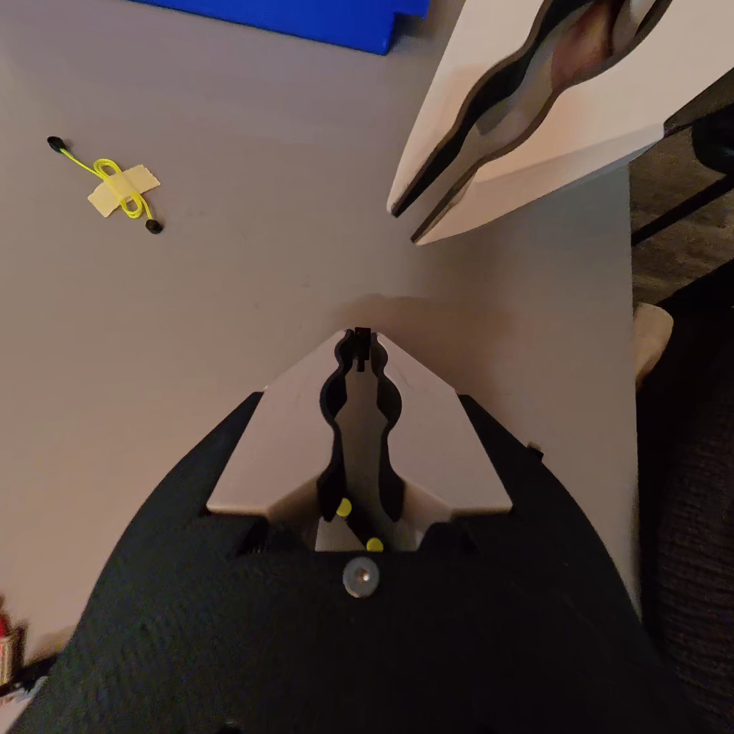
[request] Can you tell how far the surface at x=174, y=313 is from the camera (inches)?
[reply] Approx. 6.4 in
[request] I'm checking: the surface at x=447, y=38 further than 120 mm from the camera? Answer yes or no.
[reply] Yes
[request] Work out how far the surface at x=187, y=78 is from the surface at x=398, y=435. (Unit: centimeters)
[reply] Approx. 24.6 cm
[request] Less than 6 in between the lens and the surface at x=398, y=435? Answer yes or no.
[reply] Yes
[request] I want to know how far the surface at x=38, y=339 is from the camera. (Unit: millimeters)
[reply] Approx. 152 mm
